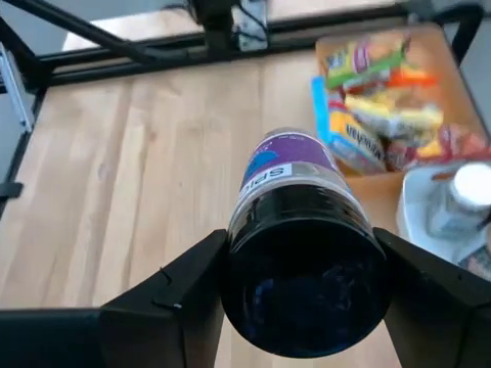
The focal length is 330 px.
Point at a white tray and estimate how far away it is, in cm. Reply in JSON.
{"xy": [419, 185], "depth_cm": 40.1}
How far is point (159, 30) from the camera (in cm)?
68.2
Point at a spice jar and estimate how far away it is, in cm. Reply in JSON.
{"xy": [466, 195], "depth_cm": 32.7}
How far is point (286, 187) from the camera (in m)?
0.100
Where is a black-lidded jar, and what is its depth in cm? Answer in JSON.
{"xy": [306, 291], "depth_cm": 8.7}
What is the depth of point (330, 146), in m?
0.388
